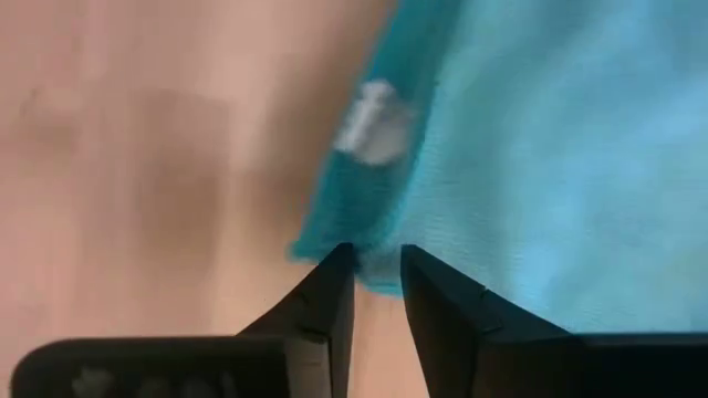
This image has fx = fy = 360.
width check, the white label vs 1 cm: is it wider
yes

